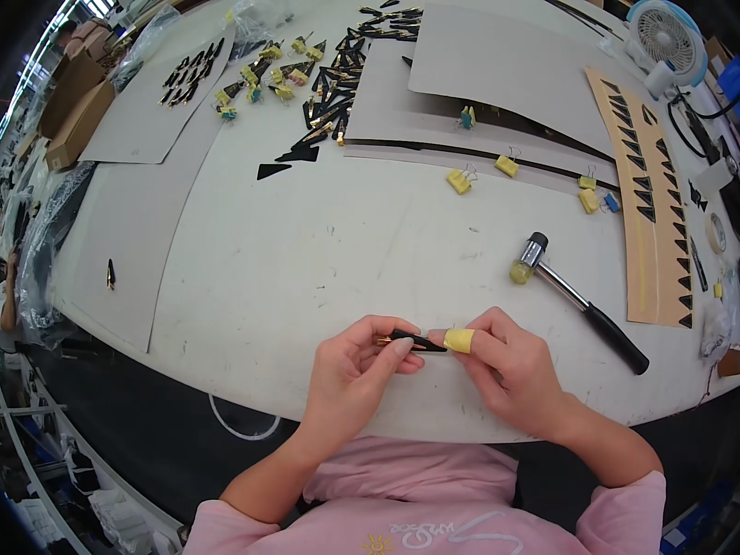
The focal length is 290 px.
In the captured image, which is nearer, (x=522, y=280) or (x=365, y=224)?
(x=522, y=280)

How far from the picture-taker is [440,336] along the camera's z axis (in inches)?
9.07

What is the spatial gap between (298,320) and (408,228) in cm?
15.2

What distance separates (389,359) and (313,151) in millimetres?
268

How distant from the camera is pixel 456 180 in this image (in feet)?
0.974

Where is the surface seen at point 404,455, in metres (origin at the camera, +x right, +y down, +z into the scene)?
(0.043, 0.231, 0.318)

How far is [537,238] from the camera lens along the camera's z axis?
0.863ft

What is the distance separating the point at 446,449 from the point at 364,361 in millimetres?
193

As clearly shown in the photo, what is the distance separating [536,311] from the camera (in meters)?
0.266

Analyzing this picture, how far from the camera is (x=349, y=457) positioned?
0.332 meters

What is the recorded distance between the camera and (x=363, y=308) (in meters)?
0.288

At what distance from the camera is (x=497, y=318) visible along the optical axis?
22.1cm

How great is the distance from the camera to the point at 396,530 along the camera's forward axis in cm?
18.4

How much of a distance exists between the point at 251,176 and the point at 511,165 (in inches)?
12.96

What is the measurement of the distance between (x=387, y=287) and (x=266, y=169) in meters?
0.223

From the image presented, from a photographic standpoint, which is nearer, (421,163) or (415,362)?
(415,362)

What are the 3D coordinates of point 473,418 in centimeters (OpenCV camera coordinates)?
(10.3, 14.3, 25.0)

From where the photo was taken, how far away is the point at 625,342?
0.763 ft

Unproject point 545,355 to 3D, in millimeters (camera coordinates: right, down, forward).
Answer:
(150, 67, 204)

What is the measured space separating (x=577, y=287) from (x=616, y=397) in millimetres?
157

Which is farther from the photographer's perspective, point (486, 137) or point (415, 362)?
point (486, 137)
